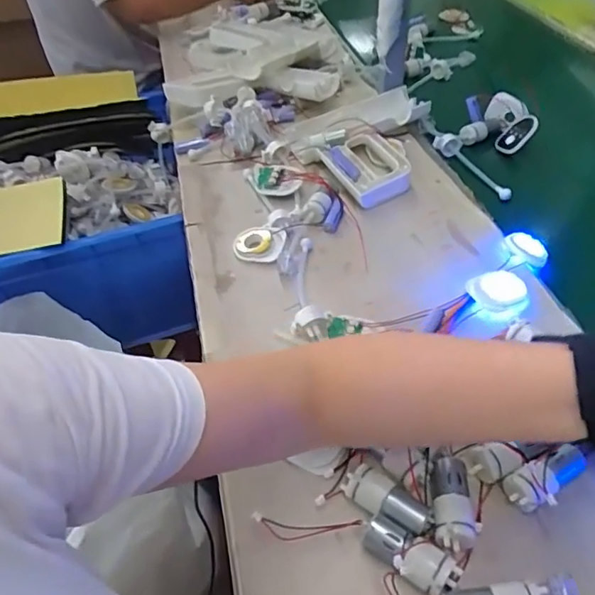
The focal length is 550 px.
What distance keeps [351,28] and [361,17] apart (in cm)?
5.2

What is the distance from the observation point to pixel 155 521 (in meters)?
0.59

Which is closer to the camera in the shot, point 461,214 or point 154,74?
point 461,214

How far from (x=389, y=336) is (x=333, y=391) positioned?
0.05 metres

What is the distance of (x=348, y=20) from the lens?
171.0 cm

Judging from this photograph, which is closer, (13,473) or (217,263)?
(13,473)

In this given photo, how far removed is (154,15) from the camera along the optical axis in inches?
45.97

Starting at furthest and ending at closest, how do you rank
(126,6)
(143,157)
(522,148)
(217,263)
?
1. (126,6)
2. (143,157)
3. (522,148)
4. (217,263)

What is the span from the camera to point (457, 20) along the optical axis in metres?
1.15

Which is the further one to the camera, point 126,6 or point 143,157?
point 126,6

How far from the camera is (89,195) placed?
2.645ft

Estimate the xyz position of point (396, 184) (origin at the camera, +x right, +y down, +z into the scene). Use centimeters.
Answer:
(12.1, -13.9, 67.1)

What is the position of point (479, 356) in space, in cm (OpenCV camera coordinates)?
(10.8, 3.5, 32.4)

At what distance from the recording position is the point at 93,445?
9.70 inches

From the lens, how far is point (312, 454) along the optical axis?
422 mm

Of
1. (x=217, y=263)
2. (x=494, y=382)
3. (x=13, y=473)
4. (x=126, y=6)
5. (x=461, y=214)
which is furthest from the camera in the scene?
(x=126, y=6)

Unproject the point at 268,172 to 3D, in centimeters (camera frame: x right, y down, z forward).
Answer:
(-3.6, -15.3, 67.3)

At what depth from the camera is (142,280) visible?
0.76 metres

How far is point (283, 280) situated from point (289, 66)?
48.7cm

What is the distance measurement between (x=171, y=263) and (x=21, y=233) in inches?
8.52

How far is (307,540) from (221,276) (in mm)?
292

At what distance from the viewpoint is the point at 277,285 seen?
0.57 metres

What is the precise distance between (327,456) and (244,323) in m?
0.18
